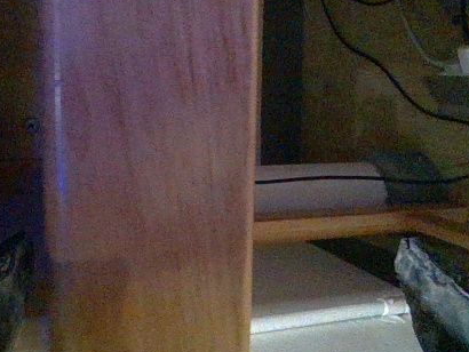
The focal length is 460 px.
From the wrist camera view, is the wooden post at (x=145, y=137) on the gripper's left side? True or false?
=> true
What's the image-vertical offset of the wooden post at (x=145, y=137) from the gripper's line in the wrist camera?
=> up: 2.9 cm
